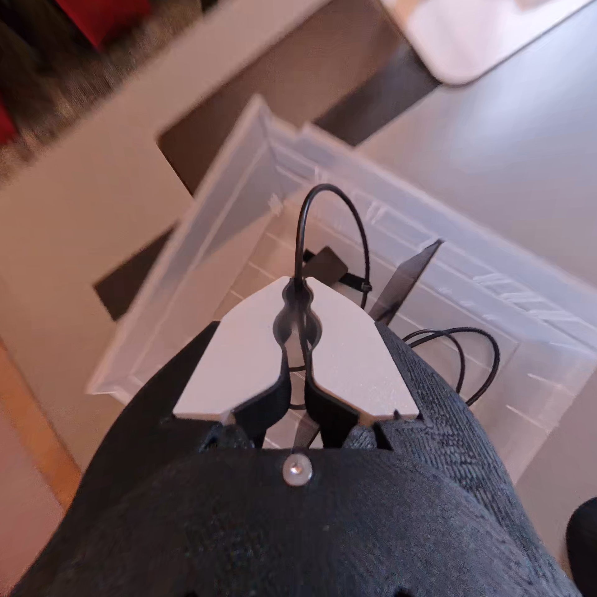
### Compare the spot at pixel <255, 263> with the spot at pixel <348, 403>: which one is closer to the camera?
spot at pixel <348, 403>

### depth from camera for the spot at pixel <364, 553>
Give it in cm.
4

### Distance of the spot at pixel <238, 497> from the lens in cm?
5

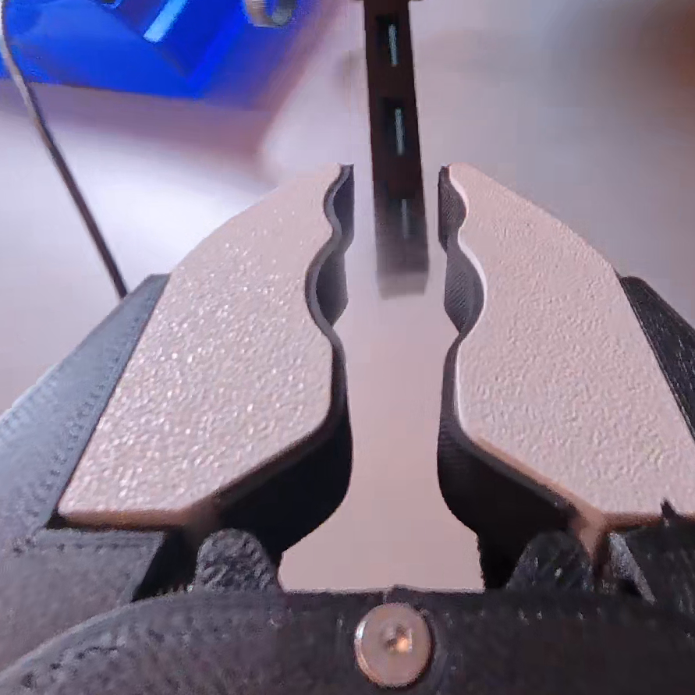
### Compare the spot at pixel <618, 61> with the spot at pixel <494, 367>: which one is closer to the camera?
spot at pixel <494, 367>

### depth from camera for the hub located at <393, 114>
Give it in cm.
13

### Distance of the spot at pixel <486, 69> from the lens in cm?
27

